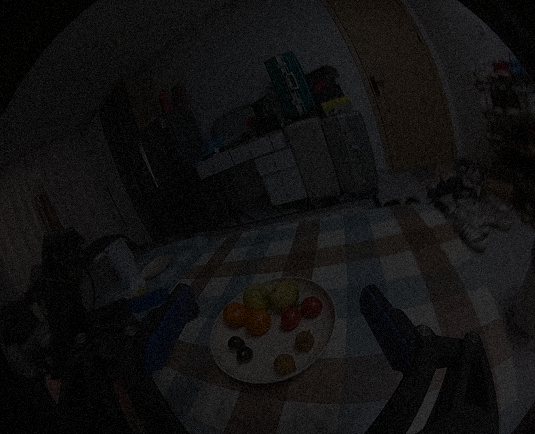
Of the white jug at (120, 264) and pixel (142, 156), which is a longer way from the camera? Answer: That's pixel (142, 156).
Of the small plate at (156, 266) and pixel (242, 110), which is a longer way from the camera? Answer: Farther: pixel (242, 110)
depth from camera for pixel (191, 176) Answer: I'd estimate 2.08m.
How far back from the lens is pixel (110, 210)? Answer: Looks like 2.72m.
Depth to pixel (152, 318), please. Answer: Approximately 0.07m.
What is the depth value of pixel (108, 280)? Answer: Roughly 1.02m from the viewpoint.
